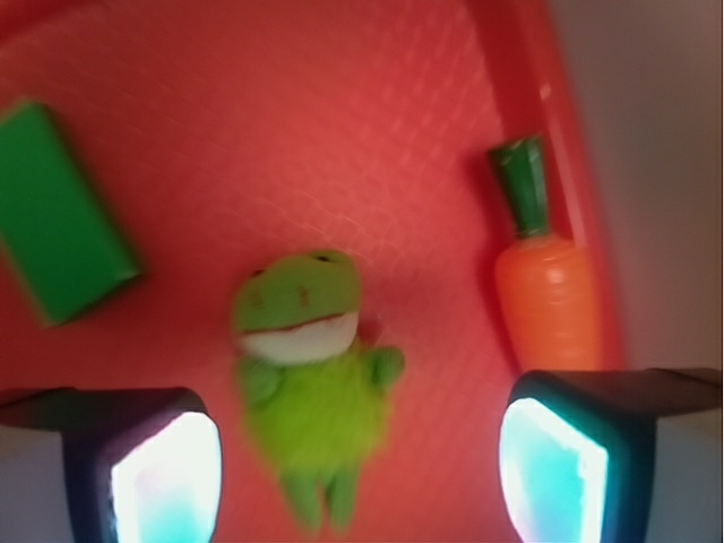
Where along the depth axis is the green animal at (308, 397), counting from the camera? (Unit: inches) around 4.5 in
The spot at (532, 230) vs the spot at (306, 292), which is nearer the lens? the spot at (306, 292)
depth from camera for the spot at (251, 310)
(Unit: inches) around 4.7 in
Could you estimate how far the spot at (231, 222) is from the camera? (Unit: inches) around 5.3 in
